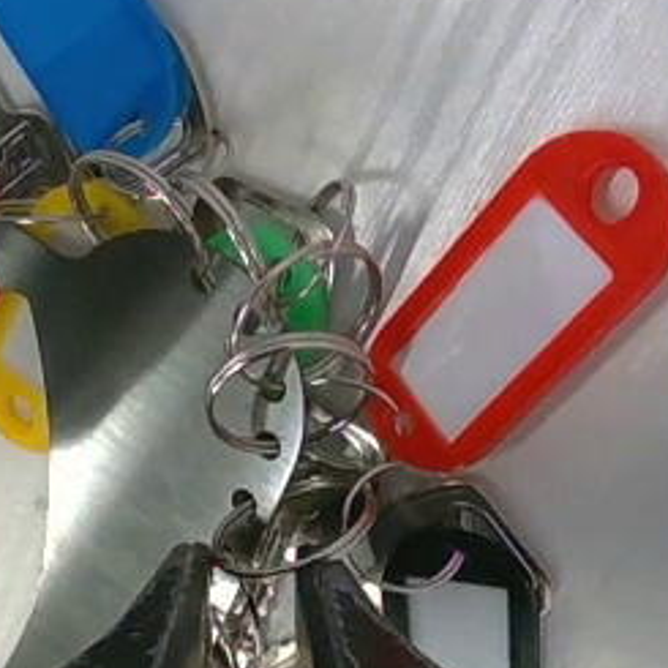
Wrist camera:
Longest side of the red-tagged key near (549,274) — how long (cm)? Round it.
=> 5 centimetres
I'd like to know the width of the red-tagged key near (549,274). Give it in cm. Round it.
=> 2 centimetres
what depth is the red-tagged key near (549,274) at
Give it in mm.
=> 127 millimetres
